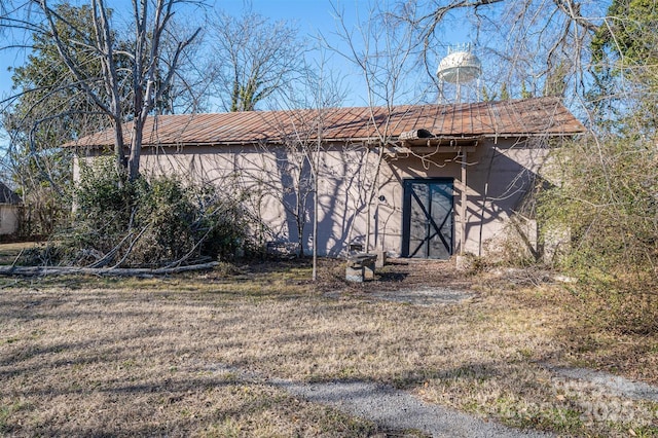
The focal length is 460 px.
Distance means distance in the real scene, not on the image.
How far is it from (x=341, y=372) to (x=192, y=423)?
1.30 metres

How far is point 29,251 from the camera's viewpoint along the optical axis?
352 inches

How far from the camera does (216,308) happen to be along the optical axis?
19.3 ft

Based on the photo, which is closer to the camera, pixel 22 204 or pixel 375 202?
pixel 375 202

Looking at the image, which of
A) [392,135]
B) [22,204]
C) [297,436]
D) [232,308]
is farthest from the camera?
[22,204]

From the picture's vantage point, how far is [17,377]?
137 inches

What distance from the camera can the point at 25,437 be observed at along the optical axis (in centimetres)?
261

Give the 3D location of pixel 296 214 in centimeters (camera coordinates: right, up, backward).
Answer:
(-80, 11, -1137)

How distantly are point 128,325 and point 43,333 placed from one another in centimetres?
78

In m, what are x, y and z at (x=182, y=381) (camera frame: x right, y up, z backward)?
(-1.10, -1.23, -3.46)

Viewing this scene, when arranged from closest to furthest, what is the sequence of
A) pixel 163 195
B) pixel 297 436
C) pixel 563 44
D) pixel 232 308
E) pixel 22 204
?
pixel 297 436
pixel 232 308
pixel 563 44
pixel 163 195
pixel 22 204

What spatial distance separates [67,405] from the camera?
3018mm

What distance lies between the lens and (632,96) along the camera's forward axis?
4.23 metres

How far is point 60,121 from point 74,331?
24.1 feet

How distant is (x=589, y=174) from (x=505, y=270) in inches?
161

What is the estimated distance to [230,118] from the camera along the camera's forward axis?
14.3m

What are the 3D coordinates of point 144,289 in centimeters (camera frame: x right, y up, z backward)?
(-285, -109, -707)

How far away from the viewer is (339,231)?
37.4ft

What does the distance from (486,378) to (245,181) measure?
9.19 metres

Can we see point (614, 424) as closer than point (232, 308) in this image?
Yes

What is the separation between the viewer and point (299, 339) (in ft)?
15.0

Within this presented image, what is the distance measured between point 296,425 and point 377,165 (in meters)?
8.14

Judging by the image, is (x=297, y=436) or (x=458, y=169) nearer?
(x=297, y=436)
